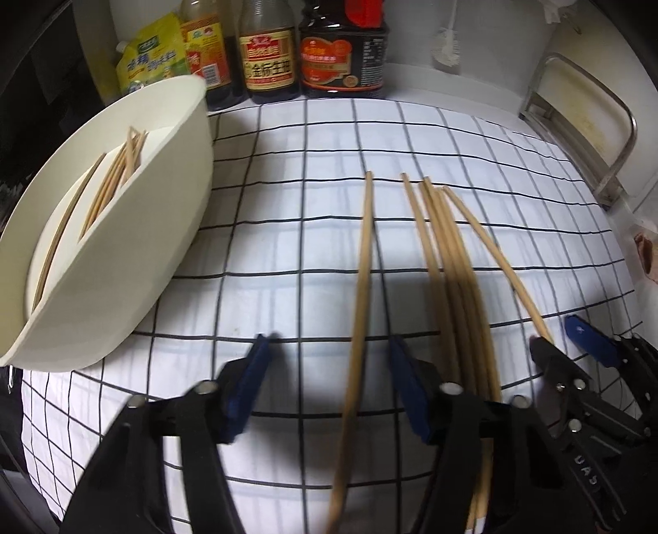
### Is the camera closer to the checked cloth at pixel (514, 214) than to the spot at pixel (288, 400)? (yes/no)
No

